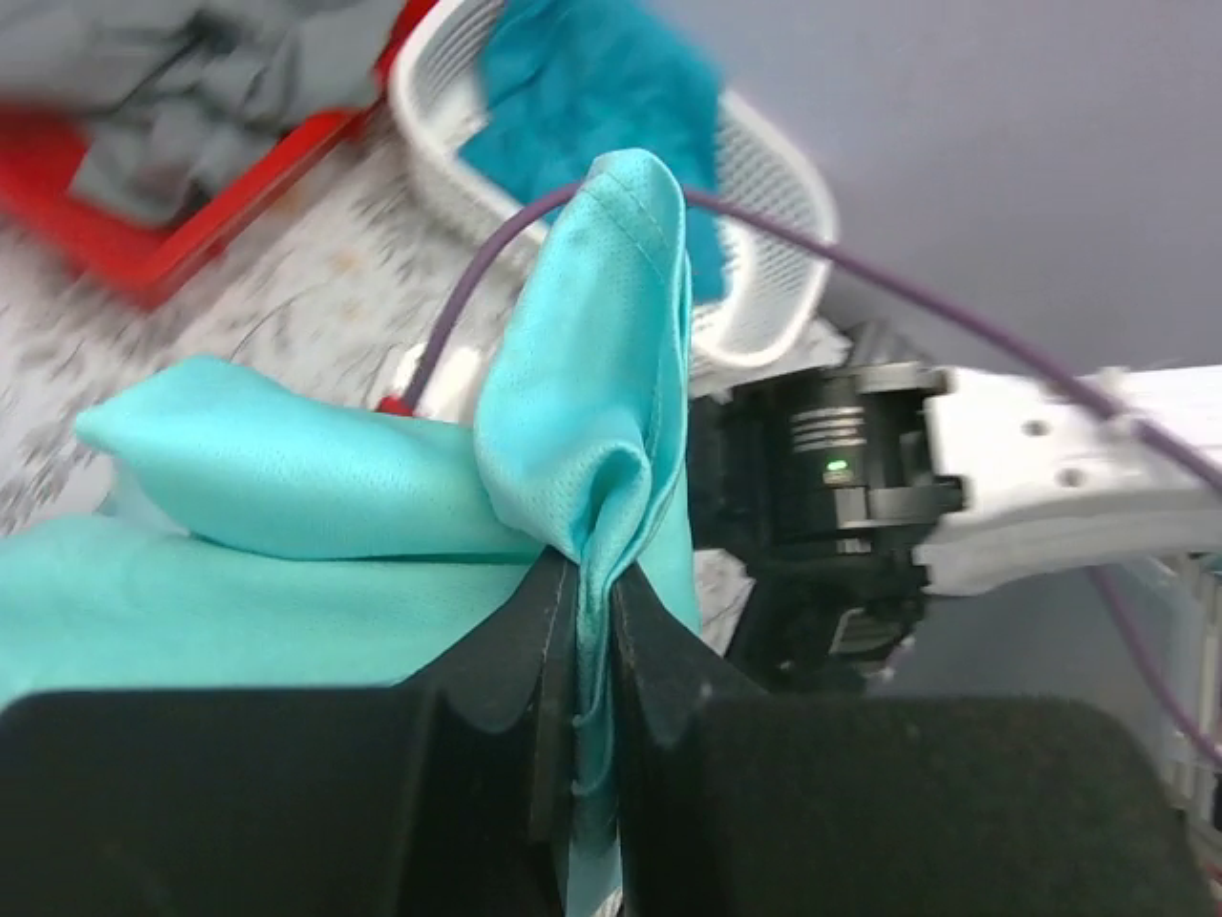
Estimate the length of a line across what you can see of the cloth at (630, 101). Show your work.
True span ≈ 19.3 cm
Opposite edges: (487, 101), (716, 101)
Span in pixels = 716 - 487 = 229 px
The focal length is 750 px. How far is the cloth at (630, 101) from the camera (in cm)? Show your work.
Depth = focal length · true span / span in pixels = 750 · 19.3 / 229 = 63.2 cm
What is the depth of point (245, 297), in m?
0.507
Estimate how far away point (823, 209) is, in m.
0.656
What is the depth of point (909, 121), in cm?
59.3
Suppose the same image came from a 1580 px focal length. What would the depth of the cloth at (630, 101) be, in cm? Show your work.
Depth = focal length · true span / span in pixels = 1580 · 19.3 / 229 = 133.2 cm
